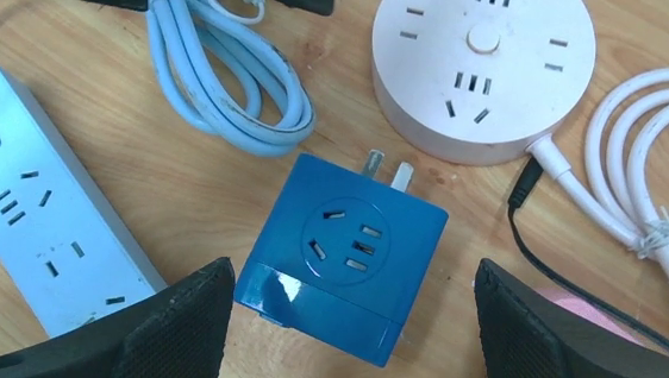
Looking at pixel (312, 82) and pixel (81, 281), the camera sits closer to pixel (81, 281).
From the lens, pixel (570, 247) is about 22.6 cm away.
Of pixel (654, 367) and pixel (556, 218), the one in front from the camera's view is pixel (654, 367).
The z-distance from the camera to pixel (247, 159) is 25.4 cm.
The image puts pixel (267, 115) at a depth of 25.9 cm.
